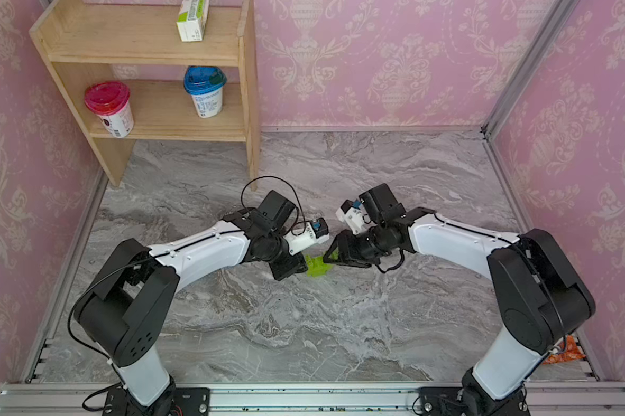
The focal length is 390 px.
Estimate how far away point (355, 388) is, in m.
0.79
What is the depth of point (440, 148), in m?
1.18
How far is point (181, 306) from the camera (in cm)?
88.6
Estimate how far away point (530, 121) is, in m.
1.09
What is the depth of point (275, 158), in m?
1.16
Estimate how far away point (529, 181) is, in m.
1.09
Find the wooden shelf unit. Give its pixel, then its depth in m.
(122, 88), 0.867 m
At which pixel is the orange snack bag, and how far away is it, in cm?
(569, 355), 80.1 cm
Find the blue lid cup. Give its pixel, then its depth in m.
(206, 90), 0.881 m
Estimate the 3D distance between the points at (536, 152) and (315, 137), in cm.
60.4
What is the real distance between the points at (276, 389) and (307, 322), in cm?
14.4
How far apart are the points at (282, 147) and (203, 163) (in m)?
0.24
